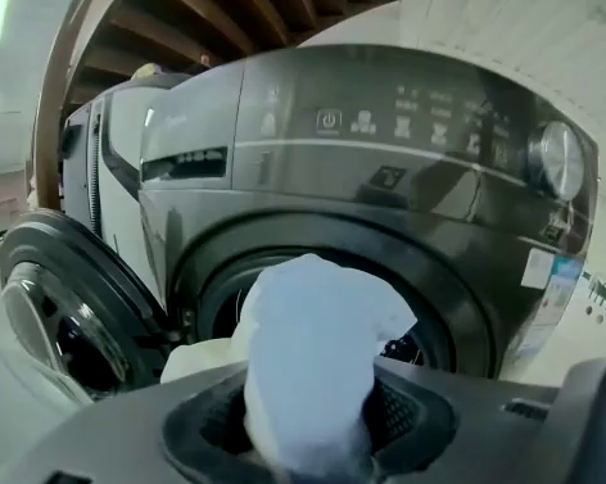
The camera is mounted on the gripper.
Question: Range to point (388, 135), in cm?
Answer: The depth is 12.7 cm.

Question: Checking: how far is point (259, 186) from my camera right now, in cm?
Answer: Point (259, 186) sits about 16.7 cm away.

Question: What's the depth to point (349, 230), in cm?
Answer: Around 15.6 cm.

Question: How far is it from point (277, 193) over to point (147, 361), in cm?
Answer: They're about 34.5 cm apart.

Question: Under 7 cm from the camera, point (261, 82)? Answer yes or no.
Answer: no

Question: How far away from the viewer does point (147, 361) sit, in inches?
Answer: About 9.3 in from the camera.

